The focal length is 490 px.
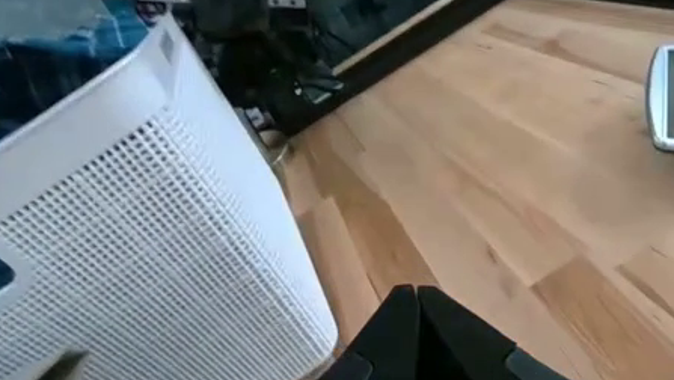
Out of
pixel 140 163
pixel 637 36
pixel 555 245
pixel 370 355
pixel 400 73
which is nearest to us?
pixel 370 355

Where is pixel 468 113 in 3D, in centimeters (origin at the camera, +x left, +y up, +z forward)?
(-13.5, 7.8, 50.0)

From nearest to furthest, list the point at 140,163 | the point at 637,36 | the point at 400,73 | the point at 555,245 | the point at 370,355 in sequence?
1. the point at 370,355
2. the point at 140,163
3. the point at 555,245
4. the point at 637,36
5. the point at 400,73

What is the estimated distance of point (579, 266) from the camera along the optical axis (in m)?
0.283

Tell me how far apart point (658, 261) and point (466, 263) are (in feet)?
0.389

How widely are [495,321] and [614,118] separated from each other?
20.2 cm

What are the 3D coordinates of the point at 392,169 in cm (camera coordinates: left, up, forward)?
(-5.7, 2.0, 49.5)

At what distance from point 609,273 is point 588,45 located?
30.0 cm

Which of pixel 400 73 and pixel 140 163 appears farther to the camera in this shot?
pixel 400 73

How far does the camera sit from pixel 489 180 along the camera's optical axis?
15.58 inches

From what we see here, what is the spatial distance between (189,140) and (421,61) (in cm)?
52.1

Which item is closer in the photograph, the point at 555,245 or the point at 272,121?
the point at 555,245

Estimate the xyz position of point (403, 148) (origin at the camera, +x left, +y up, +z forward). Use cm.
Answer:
(-7.1, 4.3, 51.7)

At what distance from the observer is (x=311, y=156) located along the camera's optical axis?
0.632 m

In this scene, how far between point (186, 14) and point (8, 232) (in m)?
0.356

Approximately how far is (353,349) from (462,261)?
0.926 feet

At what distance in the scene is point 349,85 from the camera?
0.721 meters

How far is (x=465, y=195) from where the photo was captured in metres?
0.398

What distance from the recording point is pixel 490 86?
521 mm

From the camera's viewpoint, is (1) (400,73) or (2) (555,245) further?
(1) (400,73)

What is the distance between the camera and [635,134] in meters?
0.346

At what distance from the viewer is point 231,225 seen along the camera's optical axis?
0.818 feet

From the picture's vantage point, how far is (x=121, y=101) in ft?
0.679
